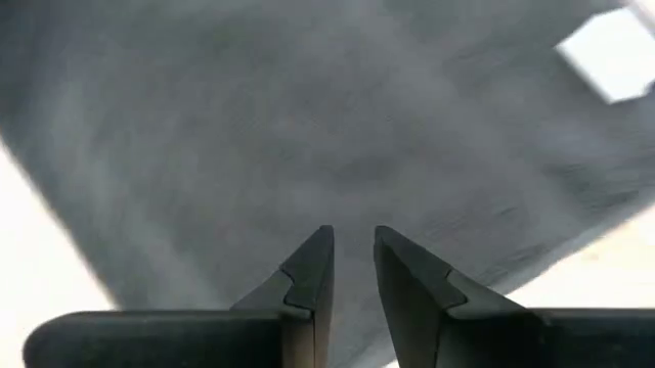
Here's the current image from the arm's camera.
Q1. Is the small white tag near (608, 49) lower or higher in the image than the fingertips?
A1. higher

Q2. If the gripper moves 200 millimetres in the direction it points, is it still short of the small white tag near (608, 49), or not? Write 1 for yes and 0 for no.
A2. 0

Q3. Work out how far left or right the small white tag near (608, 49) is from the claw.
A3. right: 14.7 centimetres

